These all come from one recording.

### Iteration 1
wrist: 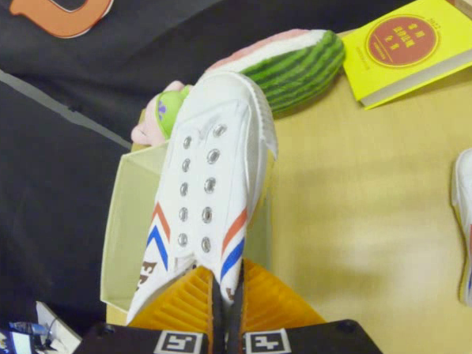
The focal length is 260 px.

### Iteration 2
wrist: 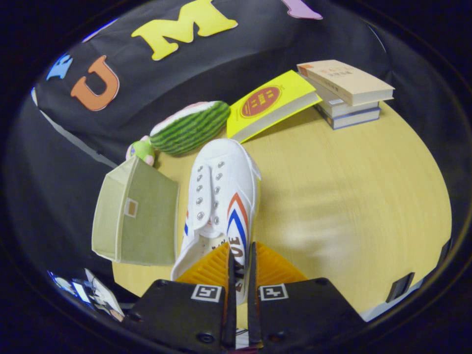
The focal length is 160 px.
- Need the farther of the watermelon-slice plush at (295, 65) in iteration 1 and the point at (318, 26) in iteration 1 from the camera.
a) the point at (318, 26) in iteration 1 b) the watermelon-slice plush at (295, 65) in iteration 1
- a
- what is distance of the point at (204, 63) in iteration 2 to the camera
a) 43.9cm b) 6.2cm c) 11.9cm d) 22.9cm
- a
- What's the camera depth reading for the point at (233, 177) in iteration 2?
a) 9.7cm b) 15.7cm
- b
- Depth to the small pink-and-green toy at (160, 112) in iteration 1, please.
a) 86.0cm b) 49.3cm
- b
